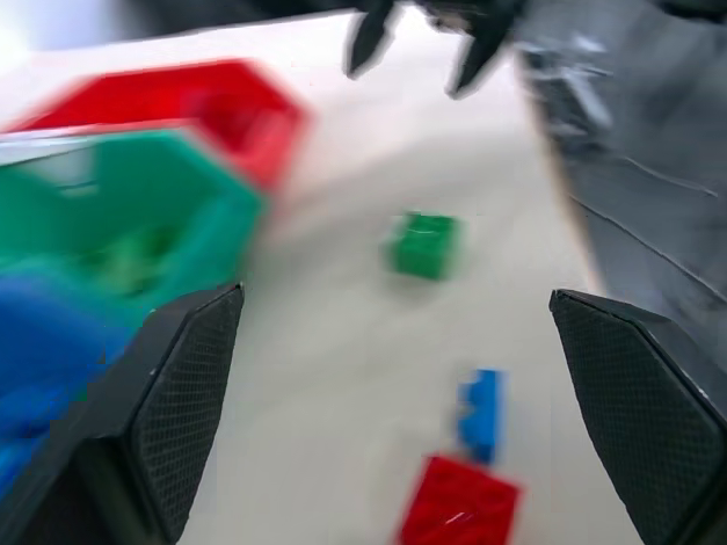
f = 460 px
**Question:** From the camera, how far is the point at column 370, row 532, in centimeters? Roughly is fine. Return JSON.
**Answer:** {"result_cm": 16}

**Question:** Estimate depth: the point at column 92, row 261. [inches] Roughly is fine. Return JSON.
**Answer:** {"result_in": 11}

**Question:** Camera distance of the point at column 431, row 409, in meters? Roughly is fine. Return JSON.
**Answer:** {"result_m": 0.19}

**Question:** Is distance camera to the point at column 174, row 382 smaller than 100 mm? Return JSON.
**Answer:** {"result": true}

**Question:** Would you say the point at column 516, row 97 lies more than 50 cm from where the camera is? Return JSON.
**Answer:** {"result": false}

